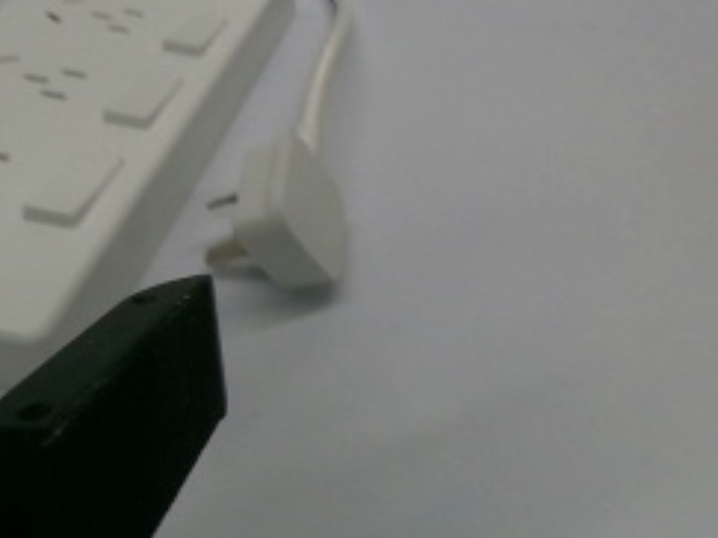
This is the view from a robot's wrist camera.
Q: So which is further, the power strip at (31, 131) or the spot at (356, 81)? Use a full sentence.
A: Given the power strip at (31, 131) and the spot at (356, 81), the farther one from the lens is the spot at (356, 81).
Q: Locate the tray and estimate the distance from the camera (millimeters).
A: I don't see any tray in this image.
